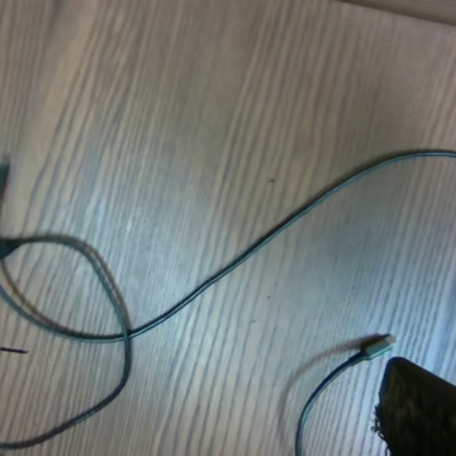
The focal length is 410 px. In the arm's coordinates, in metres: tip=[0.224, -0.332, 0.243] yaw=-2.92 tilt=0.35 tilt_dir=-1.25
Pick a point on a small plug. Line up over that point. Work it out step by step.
Small plug: pixel (383, 342)
Where the gripper would land: (201, 243)
Offset right in the image ≈ 0.150 m
Offset up in the image ≈ -0.080 m
Image right, in the arm's axes = (cos(yaw), sin(yaw)) = (cos(-2.92), sin(-2.92)) = (-0.976, -0.220)
Image up, in the arm's axes = (-sin(yaw), cos(yaw)) = (0.220, -0.976)
Move = offset right * image right + offset up * image up = 0.150 * (-0.976, -0.220) + (-0.080) * (0.220, -0.976) = (-0.164, 0.045) m
Target = tip + move = (0.224, -0.332) + (-0.164, 0.045) = (0.060, -0.287) m
Distance to move = sqrt((-0.164)^2 + 0.045^2) = 0.170 m
Lined up to begin with (within 0.02 m)? 0.170 >= 0.02, so no
